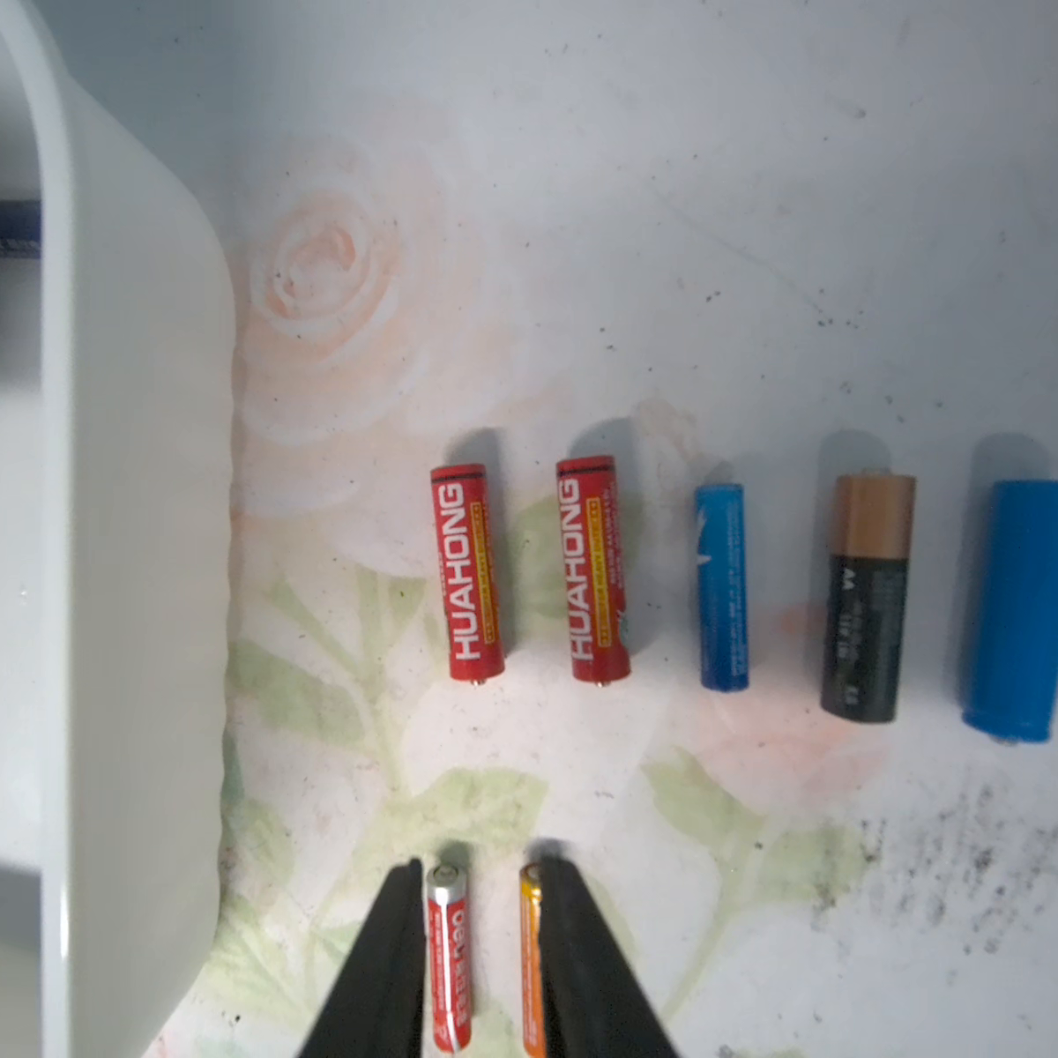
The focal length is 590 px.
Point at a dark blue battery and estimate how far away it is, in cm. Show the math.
Pixel: (719, 501)
Edge pixels: (719, 484), (724, 690)
Size in pixels = sqrt((724 - 719)**2 + (690 - 484)**2) = 206 px
Real size ~ 4.2 cm
Depth = focal length * real size / size in pixels = 590 * 4.2 / 206 = 12.0 cm
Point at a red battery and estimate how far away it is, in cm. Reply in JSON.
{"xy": [591, 548], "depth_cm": 13.1}
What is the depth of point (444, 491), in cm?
13.7
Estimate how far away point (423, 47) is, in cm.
14.2
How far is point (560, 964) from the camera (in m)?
0.072
